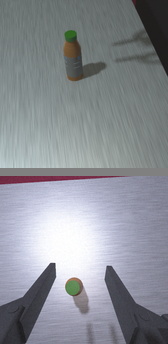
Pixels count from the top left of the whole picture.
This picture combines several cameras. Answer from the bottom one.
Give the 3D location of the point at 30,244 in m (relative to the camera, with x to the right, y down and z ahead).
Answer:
(-0.210, -0.061, 0.382)

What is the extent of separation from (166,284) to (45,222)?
51.2 centimetres

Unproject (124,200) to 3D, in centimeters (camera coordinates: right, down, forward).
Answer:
(18.0, -26.5, 43.5)

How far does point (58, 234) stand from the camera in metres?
0.394

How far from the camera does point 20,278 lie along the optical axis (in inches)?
14.00

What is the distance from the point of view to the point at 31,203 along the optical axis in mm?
420

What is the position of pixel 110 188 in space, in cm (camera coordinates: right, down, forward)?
(12.2, -32.8, 44.6)

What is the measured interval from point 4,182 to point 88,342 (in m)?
2.261

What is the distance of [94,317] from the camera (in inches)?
13.34

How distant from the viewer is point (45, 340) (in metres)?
0.321

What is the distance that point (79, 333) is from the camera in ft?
1.077

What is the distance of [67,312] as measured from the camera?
0.339 meters

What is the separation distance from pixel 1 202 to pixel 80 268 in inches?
17.94

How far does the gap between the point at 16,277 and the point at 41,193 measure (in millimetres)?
374

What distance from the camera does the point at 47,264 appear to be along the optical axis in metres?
0.368

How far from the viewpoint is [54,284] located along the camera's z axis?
355 mm

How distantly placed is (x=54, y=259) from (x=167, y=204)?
1.750 feet
